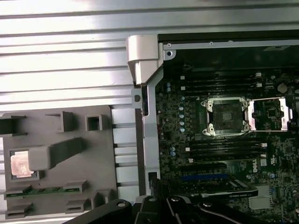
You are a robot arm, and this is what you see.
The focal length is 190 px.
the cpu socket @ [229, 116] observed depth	0.362 m
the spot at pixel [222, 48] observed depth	0.218 m
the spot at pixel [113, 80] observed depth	0.380 m
